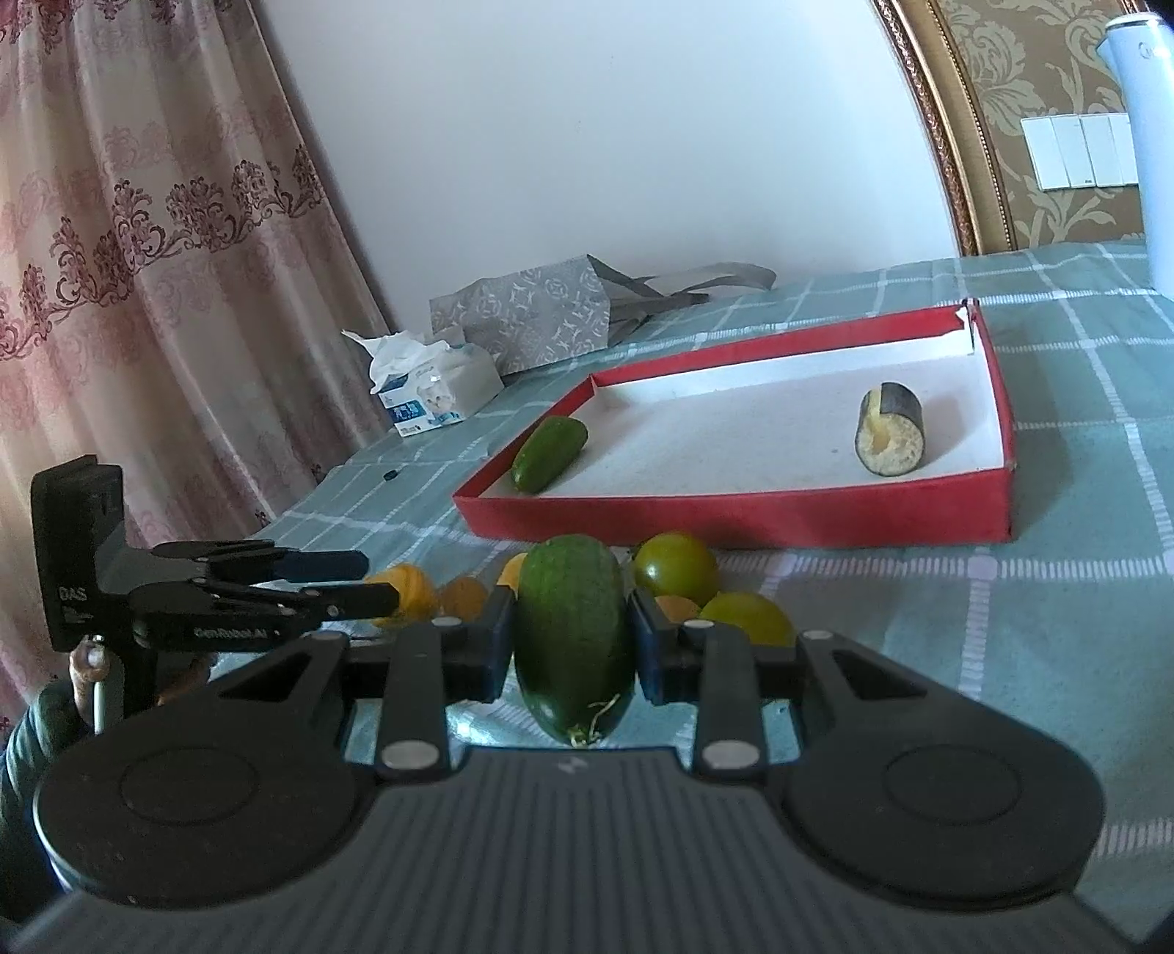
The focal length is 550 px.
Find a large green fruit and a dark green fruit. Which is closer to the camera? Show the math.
Large green fruit: at (572, 647), depth ≈ 11.0 cm
Dark green fruit: at (556, 442), depth ≈ 39.0 cm
Compare the depths: 11.0 < 39.0
Answer: large green fruit
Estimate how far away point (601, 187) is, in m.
0.854
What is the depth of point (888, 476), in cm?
23.3
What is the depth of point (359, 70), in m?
0.956
